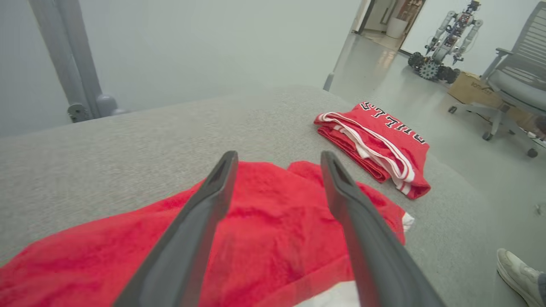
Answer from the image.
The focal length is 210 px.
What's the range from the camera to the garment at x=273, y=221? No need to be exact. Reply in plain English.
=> The depth of the garment at x=273, y=221 is 17 centimetres.
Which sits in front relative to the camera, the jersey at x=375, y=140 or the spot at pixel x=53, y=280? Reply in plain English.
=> Of the two, the jersey at x=375, y=140 and the spot at pixel x=53, y=280, the one nearest the camera is the spot at pixel x=53, y=280.
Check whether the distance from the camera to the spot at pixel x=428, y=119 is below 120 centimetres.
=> No
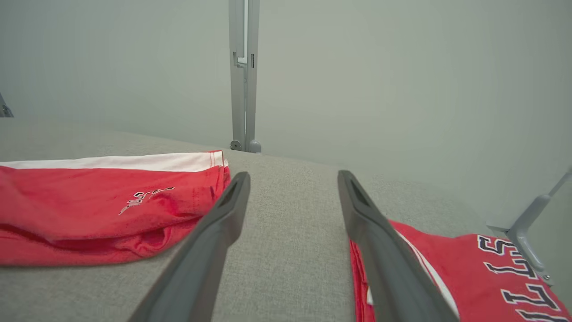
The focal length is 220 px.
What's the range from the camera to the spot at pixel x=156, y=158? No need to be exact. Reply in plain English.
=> The depth of the spot at pixel x=156, y=158 is 31 centimetres.
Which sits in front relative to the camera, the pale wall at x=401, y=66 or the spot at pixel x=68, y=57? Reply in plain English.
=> Of the two, the pale wall at x=401, y=66 and the spot at pixel x=68, y=57, the one nearest the camera is the pale wall at x=401, y=66.
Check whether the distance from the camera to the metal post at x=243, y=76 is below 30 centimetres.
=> No
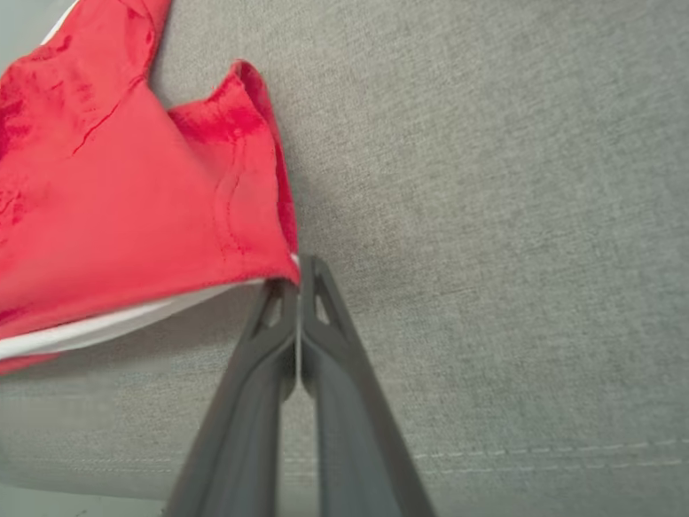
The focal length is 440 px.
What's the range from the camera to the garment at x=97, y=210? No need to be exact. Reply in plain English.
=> The depth of the garment at x=97, y=210 is 22 centimetres.
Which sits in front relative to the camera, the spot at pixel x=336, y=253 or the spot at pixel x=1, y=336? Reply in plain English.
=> Of the two, the spot at pixel x=336, y=253 and the spot at pixel x=1, y=336, the one nearest the camera is the spot at pixel x=336, y=253.
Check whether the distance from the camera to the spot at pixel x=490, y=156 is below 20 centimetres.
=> Yes
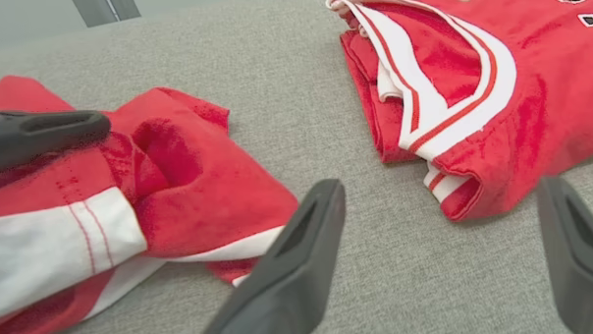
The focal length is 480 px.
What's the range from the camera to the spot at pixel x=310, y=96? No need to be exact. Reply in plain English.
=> The depth of the spot at pixel x=310, y=96 is 29 centimetres.
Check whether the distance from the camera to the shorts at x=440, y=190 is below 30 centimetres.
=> Yes
